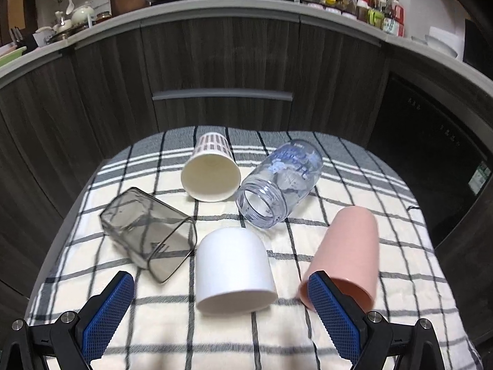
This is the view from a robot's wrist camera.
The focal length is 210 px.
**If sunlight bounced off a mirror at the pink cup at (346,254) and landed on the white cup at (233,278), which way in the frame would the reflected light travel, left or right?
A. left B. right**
A.

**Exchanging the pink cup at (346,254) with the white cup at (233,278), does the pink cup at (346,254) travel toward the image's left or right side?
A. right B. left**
B.

